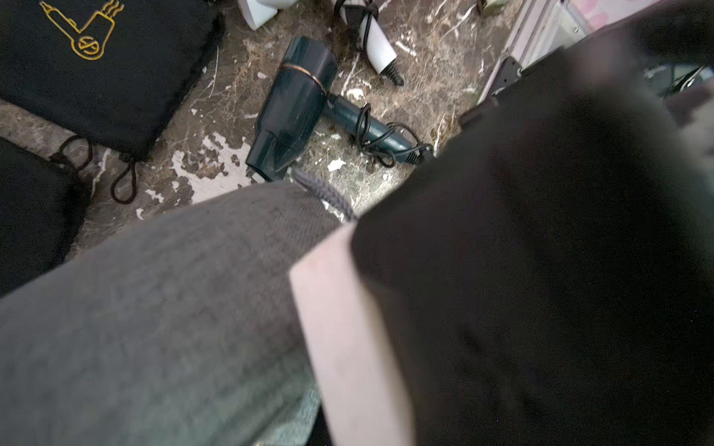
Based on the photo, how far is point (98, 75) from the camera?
0.275 metres

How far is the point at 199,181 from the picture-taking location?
0.307 m

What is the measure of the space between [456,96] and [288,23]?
28.8 centimetres

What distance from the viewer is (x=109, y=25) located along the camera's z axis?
0.916ft

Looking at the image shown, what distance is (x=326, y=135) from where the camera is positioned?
1.176ft

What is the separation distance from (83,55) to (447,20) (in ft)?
1.674

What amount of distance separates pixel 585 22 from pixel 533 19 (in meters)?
0.158

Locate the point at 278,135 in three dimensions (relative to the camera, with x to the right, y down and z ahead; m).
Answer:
(-0.078, -0.090, 0.279)

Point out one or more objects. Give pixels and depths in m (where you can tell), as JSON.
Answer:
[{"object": "teal dryer", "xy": [294, 108], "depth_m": 0.282}, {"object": "black pouch", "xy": [97, 66], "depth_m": 0.275}, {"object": "grey pouch", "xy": [154, 308]}]

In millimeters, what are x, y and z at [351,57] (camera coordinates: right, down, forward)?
(5, -231, 372)

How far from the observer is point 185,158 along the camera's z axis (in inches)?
11.95

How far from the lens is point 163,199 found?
0.296 m

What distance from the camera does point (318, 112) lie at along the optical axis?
306mm

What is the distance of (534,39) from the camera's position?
1.611 feet

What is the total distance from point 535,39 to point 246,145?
583 millimetres

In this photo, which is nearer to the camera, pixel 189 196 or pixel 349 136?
pixel 189 196

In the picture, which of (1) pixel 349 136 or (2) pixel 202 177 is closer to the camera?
(2) pixel 202 177
